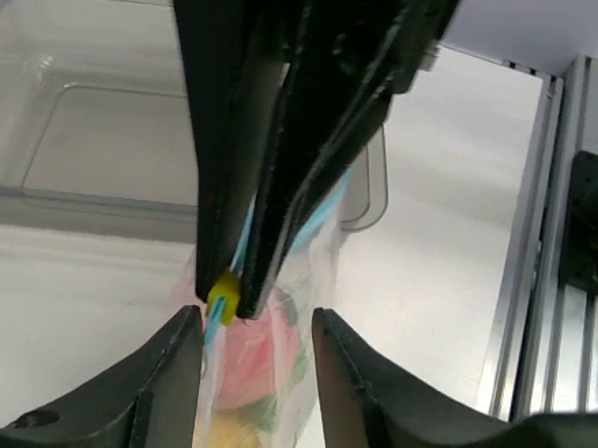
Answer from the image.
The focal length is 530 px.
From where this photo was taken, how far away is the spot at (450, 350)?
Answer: 48.7 centimetres
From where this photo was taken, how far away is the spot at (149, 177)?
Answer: 55.7 centimetres
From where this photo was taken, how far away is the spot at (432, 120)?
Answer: 67.0 centimetres
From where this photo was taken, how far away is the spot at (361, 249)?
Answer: 54.0 centimetres
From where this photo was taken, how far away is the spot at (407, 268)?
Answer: 53.4 centimetres
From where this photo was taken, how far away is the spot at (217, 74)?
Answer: 11.4 centimetres
